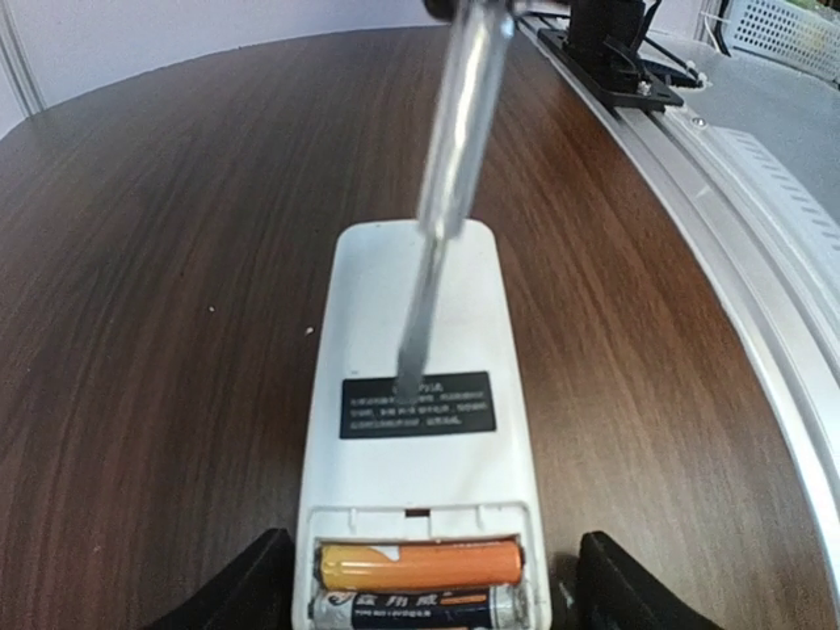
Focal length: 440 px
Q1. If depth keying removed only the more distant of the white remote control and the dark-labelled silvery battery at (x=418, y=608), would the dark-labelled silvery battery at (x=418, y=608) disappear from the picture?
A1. no

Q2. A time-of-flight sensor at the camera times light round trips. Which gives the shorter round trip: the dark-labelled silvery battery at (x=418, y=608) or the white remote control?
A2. the dark-labelled silvery battery

